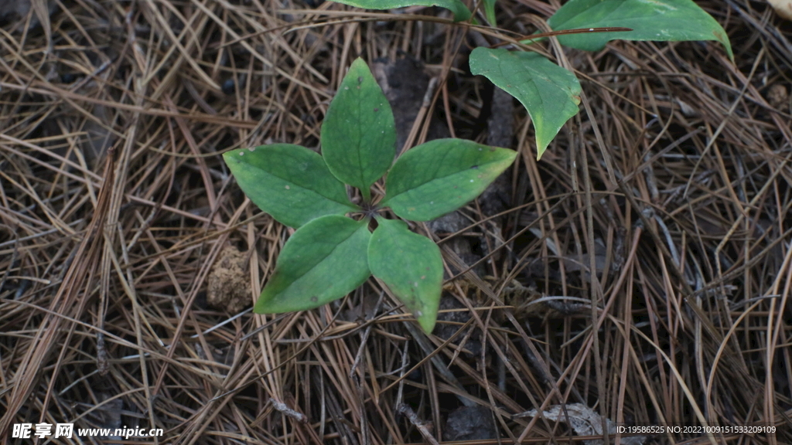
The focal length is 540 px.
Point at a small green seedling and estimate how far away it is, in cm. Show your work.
Location: (328, 203)
Edge pixels: (254, 308), (513, 151)
Size in pixels = √((513 - 254)² + (308 - 151)²) = 303 px
Actual size ≈ 9.2 cm
Distance = focal length × actual size / size in pixels = 540 × 9.2 / 303 = 16.4 cm
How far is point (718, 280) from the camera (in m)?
0.196
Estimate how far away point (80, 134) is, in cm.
24.1
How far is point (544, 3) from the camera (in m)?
0.241
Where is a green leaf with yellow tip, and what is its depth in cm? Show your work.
Location: (407, 268)
Edge pixels: (380, 219), (434, 326)
Size in pixels = √((434 - 380)² + (326 - 219)²) = 120 px
Actual size ≈ 3.4 cm
Distance = focal length × actual size / size in pixels = 540 × 3.4 / 120 = 15.3 cm
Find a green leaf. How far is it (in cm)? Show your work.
Location: (358, 130)
Edge pixels: (360, 59), (364, 196)
Size in pixels = √((364 - 360)² + (196 - 59)²) = 137 px
Actual size ≈ 4.3 cm
Distance = focal length × actual size / size in pixels = 540 × 4.3 / 137 = 16.9 cm
